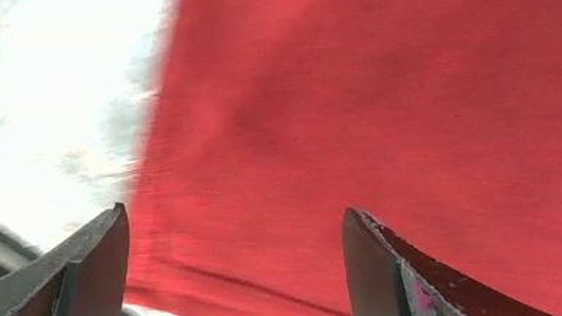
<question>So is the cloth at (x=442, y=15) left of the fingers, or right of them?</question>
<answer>right</answer>
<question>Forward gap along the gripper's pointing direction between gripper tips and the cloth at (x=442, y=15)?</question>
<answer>0.059 m</answer>
